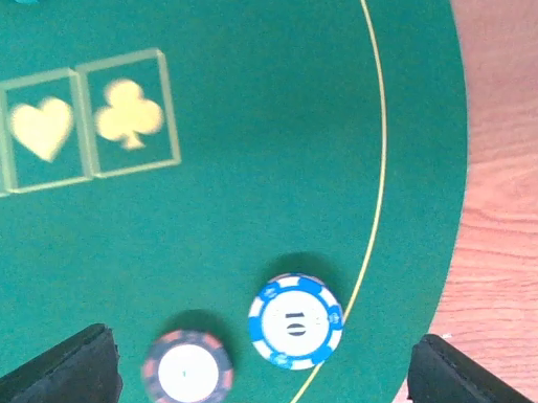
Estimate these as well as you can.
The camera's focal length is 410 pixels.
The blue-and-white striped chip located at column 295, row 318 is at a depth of 177 millimetres.
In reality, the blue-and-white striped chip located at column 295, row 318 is 40 millimetres wide.
